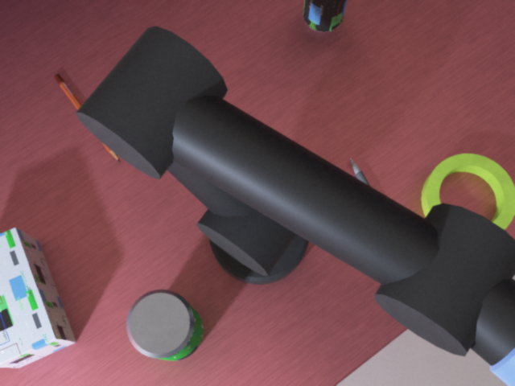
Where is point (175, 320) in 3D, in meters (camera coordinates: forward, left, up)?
(0.626, 0.079, -0.123)

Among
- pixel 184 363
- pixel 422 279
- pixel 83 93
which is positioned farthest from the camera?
pixel 83 93

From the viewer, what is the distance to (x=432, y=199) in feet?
2.497

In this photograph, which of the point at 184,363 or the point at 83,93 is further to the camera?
the point at 83,93

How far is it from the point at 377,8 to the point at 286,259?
366mm

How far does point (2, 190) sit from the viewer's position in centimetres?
78.8

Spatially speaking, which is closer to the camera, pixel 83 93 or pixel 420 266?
pixel 420 266

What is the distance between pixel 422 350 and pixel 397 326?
755mm

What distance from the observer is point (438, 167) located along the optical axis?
0.772 meters

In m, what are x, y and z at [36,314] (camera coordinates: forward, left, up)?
(0.673, 0.229, -0.126)

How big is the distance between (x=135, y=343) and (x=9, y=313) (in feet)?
0.497

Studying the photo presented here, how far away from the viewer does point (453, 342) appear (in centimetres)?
52.2

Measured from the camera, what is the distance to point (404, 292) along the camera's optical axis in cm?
51.9

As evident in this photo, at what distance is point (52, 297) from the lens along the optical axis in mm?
722

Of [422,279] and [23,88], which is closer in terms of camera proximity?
[422,279]

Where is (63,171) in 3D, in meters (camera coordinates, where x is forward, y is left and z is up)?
(0.794, 0.237, 0.026)

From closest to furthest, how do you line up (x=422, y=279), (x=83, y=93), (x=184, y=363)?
(x=422, y=279) < (x=184, y=363) < (x=83, y=93)

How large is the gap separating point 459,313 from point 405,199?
0.958ft

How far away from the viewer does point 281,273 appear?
0.727m

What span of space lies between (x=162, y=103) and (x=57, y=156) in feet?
1.090

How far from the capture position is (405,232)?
52.5cm

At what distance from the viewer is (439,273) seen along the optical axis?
0.516 metres

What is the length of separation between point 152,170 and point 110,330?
0.924ft
